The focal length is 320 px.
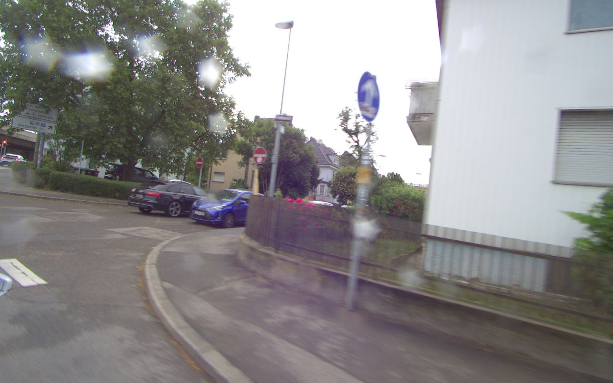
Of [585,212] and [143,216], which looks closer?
[585,212]

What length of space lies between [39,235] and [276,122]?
19.9 feet

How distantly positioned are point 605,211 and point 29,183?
77.4 ft

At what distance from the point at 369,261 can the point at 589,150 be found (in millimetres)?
4708

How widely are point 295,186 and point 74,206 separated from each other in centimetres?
2251

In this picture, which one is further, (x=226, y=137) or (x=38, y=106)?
(x=226, y=137)

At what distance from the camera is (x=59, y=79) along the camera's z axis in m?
16.4

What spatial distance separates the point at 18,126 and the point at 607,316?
981 inches

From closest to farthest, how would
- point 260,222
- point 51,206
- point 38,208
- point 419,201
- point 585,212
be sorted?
point 260,222 → point 585,212 → point 38,208 → point 51,206 → point 419,201

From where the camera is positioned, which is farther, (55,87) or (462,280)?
(55,87)

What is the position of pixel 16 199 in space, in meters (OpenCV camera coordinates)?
(-12.13, -0.04, 13.12)

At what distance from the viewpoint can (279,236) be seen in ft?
16.5

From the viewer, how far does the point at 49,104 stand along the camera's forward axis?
16.6 m

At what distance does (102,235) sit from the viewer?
7731 mm

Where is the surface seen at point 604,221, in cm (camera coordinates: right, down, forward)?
(457, 31, 486)

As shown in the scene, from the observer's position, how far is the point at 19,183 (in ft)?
60.4

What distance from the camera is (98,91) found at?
20.3 m

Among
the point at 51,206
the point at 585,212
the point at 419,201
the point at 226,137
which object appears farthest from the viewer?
the point at 226,137

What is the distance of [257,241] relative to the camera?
17.9 feet

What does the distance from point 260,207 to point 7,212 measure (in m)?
8.84

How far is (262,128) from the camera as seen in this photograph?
1288 inches

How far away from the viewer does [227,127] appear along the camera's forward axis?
2467 cm

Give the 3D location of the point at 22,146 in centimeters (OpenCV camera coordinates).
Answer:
(-5959, -1068, 6571)
